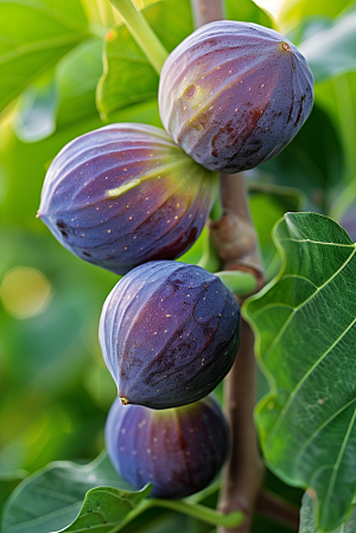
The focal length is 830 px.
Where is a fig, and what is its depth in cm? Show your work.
Location: (126, 197)
Endpoints: (43, 197), (214, 197)
Size in pixels = 214 - 43 = 171 px
Real size: about 5.7 cm
Depth = focal length * real size / size in pixels = 830 * 5.7 / 171 = 27.7 cm
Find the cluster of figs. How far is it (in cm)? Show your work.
Location: (159, 224)
Endpoints: (138, 487), (209, 25)
Size in pixels = sqrt((209 - 138)^2 + (487 - 25)^2) = 467 px
Real size: about 15.1 cm
Depth = focal length * real size / size in pixels = 830 * 15.1 / 467 = 26.8 cm
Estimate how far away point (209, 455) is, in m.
0.300
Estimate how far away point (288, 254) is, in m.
0.282
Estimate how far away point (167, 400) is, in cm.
26.4
